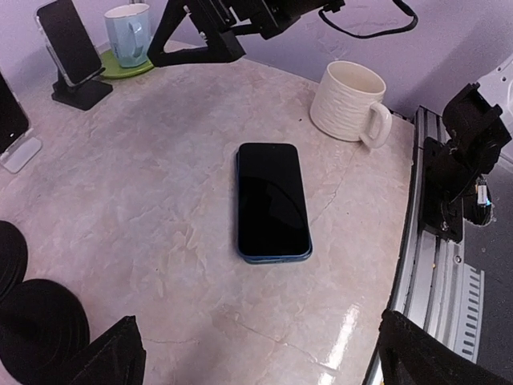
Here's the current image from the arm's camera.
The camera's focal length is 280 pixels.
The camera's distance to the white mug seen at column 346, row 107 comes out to 35.2 cm.
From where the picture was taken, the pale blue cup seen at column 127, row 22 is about 38.0 cm away.
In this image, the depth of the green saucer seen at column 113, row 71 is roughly 45.1 cm.
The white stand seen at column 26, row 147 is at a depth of 32.2 cm.
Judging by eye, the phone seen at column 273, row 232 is 27.8 cm from the camera.
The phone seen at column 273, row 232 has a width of 7.0 cm.
